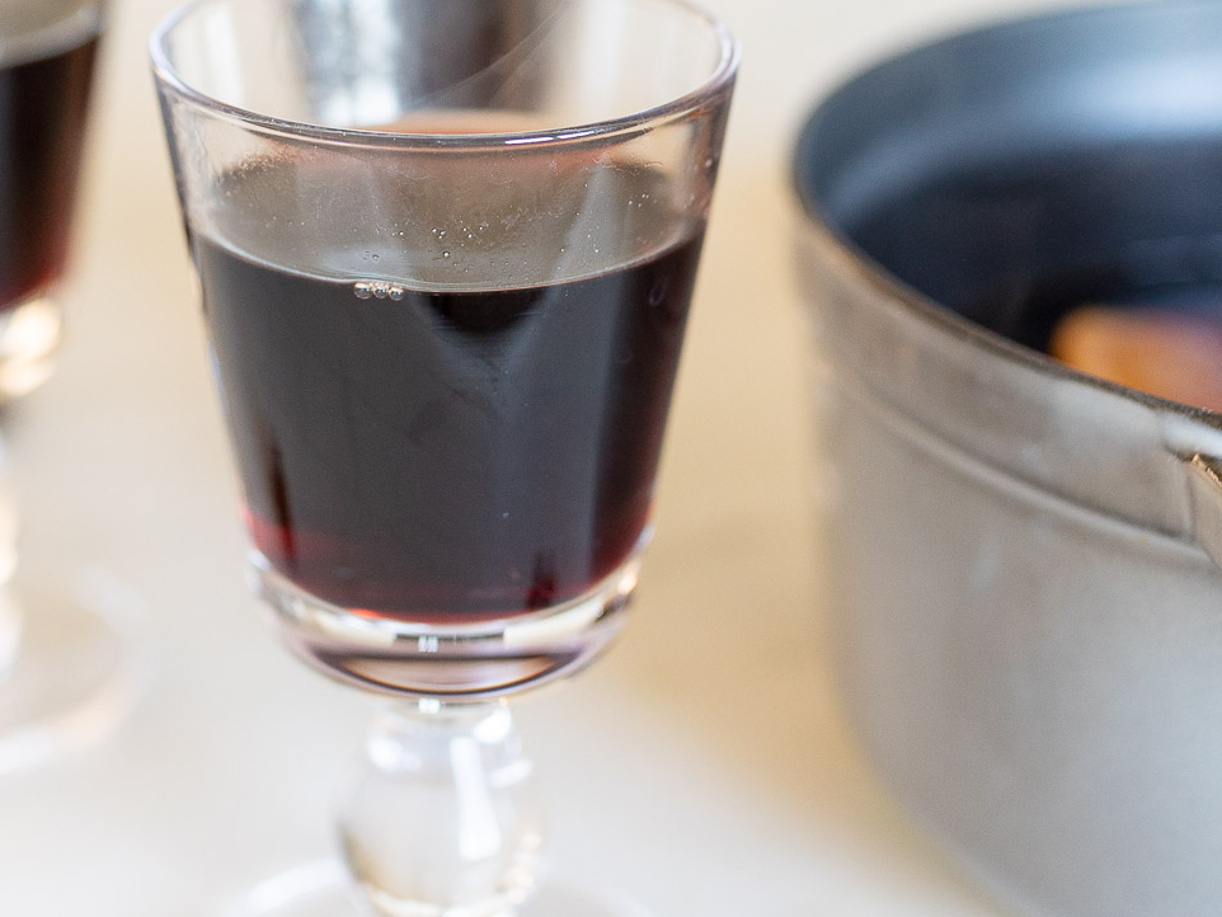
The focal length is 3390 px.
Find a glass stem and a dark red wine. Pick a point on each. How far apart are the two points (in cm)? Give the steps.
Glass stem: pixel (441, 861), depth ≈ 45.4 cm
Dark red wine: pixel (452, 413), depth ≈ 41.5 cm
Offset in the image plane ≈ 6.0 cm
Depth offset = 45.4 - 41.5 = 3.9 cm
Distance = √(offset in the image plane² + depth offset²) = √(6.0² + 3.9²) = 7.2 cm
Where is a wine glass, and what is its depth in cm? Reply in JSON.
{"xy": [446, 495], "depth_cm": 42.0}
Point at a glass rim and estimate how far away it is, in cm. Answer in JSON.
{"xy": [450, 139], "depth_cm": 39.2}
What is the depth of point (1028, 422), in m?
0.417
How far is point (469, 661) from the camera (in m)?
0.432
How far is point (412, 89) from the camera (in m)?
0.466
